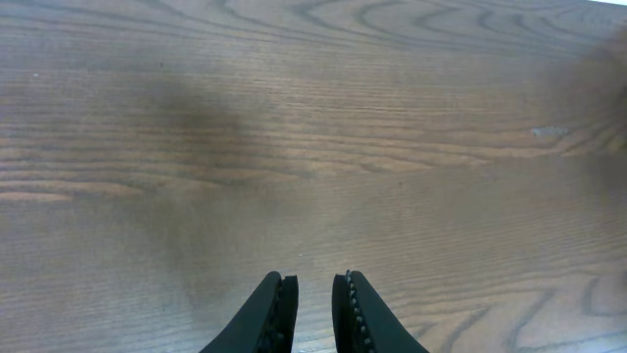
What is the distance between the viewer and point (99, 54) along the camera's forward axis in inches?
13.69

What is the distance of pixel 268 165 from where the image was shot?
360 millimetres

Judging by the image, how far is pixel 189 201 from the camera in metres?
0.323

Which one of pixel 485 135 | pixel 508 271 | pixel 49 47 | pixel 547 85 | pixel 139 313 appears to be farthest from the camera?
pixel 547 85

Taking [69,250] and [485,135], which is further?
[485,135]

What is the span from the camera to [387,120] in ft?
1.404

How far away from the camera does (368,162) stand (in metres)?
0.397

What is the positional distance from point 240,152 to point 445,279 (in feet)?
0.917

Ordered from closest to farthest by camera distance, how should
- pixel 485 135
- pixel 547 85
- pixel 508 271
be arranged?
1. pixel 508 271
2. pixel 485 135
3. pixel 547 85

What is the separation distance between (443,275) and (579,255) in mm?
232

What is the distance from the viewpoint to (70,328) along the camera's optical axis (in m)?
0.263

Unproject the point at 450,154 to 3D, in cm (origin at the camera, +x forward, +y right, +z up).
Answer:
(43.7, 18.4, 3.1)

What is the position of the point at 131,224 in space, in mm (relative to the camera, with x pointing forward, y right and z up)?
(302, -176, -45)

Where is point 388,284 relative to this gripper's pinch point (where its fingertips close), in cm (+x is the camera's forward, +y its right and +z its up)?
(25.7, 8.1, -8.6)

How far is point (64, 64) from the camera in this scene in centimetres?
33.4

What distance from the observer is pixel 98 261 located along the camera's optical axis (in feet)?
0.933

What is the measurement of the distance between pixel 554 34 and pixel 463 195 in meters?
0.442

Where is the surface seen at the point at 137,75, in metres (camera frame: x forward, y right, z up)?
(0.352, -0.199, 0.114)

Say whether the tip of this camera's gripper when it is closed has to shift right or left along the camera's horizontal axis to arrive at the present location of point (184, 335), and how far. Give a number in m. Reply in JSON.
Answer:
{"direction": "left", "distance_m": 0.118}

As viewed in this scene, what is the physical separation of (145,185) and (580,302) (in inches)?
21.74

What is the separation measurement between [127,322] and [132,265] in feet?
0.158

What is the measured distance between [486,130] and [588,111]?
9.79 inches

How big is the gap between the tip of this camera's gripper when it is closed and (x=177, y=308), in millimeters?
247

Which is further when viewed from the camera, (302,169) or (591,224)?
(591,224)

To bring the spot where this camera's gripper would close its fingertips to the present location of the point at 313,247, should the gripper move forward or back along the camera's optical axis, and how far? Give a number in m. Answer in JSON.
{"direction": "forward", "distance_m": 0.248}

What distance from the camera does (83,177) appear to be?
303 millimetres

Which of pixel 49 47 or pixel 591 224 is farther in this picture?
pixel 591 224
